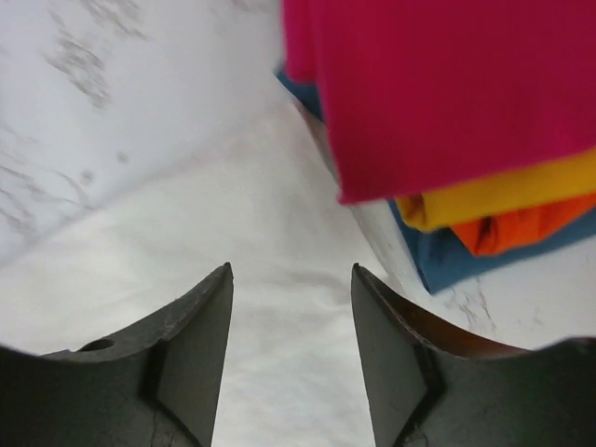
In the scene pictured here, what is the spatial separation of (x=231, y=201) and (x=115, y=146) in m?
0.081

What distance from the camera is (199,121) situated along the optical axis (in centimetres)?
21.7

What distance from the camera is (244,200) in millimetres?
216

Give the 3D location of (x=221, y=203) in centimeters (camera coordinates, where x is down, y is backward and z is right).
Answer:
(-1.2, -21.7, -4.5)

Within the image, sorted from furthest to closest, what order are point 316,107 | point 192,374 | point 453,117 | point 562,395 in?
point 316,107 → point 453,117 → point 192,374 → point 562,395

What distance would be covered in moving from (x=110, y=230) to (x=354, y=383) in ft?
0.573

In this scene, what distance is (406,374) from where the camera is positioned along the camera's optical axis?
0.255ft

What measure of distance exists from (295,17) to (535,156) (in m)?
0.093

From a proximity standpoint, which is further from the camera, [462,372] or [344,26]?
[344,26]

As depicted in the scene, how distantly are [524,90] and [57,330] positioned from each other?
27.4 cm

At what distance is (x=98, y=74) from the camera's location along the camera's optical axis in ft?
0.730

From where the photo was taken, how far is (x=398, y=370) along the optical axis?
0.276 ft

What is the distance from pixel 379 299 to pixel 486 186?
0.216 feet

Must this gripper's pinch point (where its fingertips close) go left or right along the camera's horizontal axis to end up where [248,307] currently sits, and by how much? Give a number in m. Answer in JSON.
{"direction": "left", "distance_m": 0.027}

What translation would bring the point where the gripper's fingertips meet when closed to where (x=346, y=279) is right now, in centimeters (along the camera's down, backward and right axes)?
(1.2, -6.3, 3.1)

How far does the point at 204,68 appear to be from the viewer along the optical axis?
0.216 meters

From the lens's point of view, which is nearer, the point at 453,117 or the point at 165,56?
the point at 453,117

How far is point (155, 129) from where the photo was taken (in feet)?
0.721

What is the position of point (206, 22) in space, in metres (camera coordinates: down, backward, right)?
(-0.120, -0.215, -0.054)

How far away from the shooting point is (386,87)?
0.367ft

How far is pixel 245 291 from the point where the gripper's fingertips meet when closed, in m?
0.077

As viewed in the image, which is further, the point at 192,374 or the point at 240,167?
the point at 240,167

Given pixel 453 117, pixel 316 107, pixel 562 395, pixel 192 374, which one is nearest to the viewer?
pixel 562 395

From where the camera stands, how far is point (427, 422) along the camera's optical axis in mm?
67

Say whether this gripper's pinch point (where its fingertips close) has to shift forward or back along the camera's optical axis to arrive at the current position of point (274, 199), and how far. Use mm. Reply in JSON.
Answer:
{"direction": "forward", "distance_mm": 65}

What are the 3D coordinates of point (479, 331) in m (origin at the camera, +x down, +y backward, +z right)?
(0.061, -0.206, 0.104)
